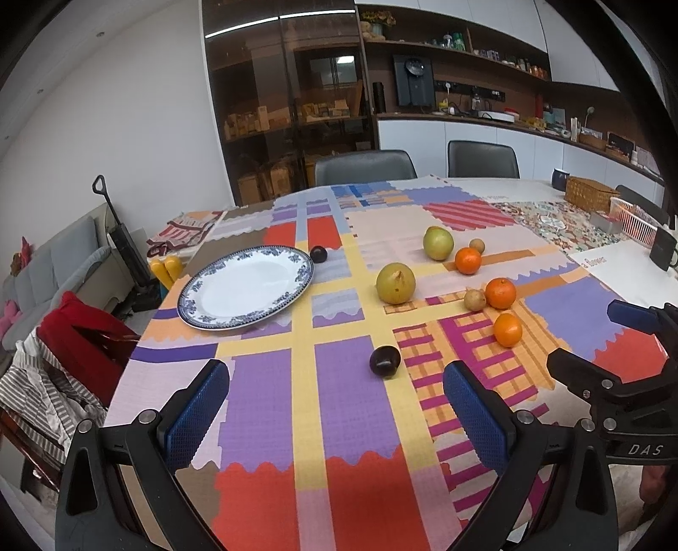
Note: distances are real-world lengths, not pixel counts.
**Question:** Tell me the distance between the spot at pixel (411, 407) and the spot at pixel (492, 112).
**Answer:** 1.679 m

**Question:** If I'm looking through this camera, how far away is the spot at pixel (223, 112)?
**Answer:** 1.099 m

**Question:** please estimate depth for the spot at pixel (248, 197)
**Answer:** 1.423 m

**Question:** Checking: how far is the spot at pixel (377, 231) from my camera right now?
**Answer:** 0.488 m

